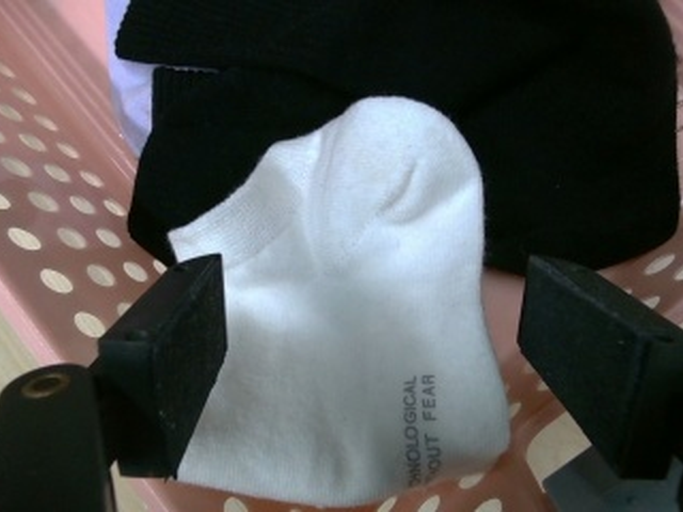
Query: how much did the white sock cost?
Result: can't tell from a photo
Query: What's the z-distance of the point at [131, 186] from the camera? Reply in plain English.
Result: The distance between the lens and the point at [131, 186] is 7.3 inches.
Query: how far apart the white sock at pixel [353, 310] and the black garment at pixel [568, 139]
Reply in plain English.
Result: The direct distance between the white sock at pixel [353, 310] and the black garment at pixel [568, 139] works out to 3.9 inches.
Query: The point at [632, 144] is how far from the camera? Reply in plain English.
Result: From the viewpoint of this photo, the point at [632, 144] is 5.6 inches away.
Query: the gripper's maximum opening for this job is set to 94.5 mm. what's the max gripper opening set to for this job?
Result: it's set to 94.5 mm.
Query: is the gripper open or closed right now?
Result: the gripper is open, with its two black jaws spread apart.
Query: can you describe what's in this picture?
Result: a gripper with black jaws is over a pink basket with holes in it, which holds a white sock with grey lettering, some black fabric items and a bit of pale lavender fabric.
